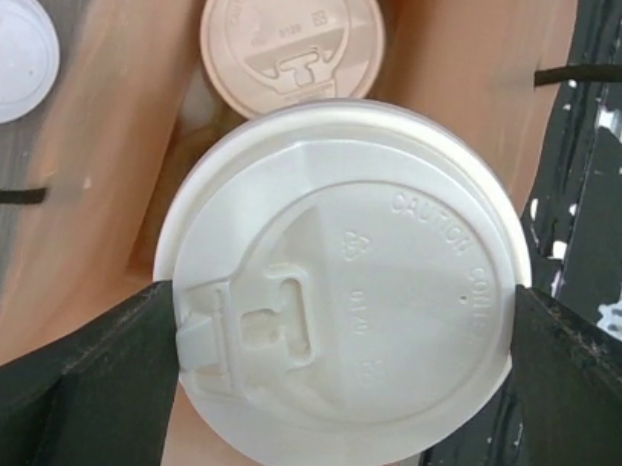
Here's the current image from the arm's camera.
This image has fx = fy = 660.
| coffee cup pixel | (350, 271) |
